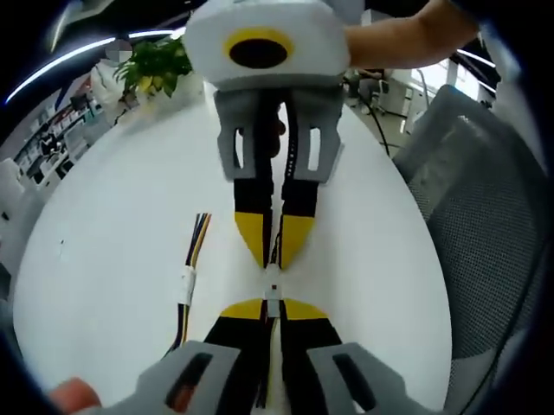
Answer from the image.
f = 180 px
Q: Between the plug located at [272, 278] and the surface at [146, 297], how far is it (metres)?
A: around 0.122 m
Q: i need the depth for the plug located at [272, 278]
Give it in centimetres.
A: around 13.7 cm
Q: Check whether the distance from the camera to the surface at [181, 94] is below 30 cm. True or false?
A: false
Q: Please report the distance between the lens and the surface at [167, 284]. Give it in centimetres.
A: around 13.7 cm
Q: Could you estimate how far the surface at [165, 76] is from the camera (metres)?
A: around 0.361 m
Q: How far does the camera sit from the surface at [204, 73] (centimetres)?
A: around 6.8 cm
